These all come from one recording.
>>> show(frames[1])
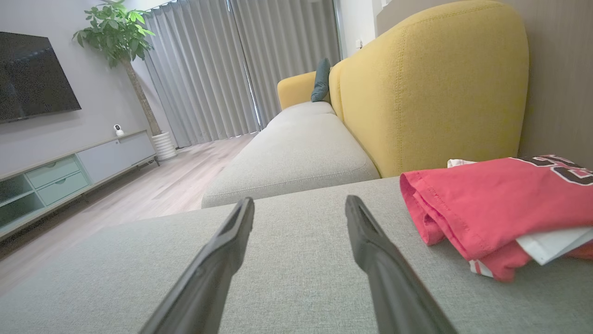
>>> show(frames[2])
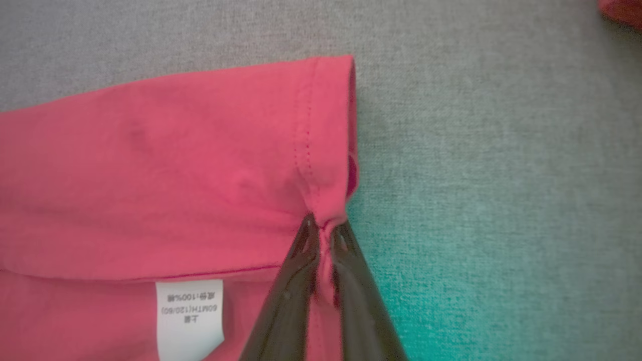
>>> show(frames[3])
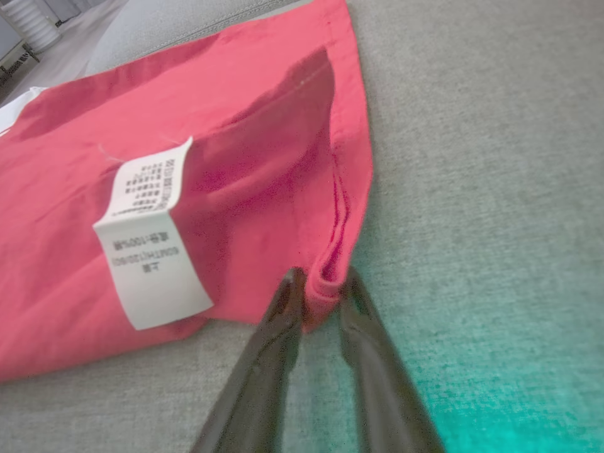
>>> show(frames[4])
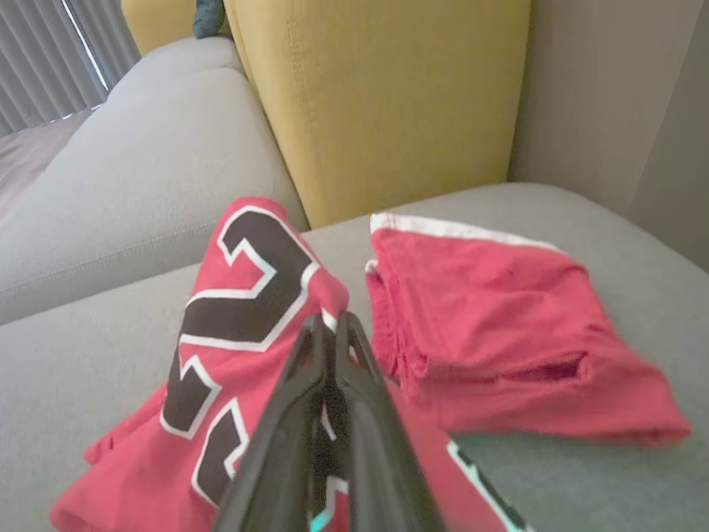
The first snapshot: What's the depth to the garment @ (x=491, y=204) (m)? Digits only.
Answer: 0.22
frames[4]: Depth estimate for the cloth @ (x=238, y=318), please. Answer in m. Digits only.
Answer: 0.11
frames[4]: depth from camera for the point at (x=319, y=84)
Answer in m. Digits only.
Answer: 0.42
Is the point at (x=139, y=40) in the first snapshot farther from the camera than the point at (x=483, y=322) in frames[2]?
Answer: Yes
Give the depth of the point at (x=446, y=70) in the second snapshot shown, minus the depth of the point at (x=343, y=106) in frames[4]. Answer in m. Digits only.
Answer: -0.33
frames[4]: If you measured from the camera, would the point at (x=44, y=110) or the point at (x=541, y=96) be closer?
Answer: point at (x=541, y=96)
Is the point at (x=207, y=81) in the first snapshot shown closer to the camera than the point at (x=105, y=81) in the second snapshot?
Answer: No
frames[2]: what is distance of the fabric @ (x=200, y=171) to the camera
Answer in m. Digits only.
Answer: 0.10
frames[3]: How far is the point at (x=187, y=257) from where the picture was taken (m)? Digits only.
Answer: 0.09
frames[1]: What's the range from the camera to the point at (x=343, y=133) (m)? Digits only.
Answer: 0.98
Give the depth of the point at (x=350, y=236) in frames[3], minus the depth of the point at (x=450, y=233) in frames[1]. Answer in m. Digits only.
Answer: -0.12
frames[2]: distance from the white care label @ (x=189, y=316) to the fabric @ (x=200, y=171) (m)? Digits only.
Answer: 0.06
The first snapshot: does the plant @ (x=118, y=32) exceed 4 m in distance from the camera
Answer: No
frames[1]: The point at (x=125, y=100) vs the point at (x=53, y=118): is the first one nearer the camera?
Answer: No
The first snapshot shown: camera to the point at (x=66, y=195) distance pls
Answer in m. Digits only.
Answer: 1.86
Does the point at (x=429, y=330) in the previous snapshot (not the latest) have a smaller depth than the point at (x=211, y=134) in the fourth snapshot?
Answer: Yes
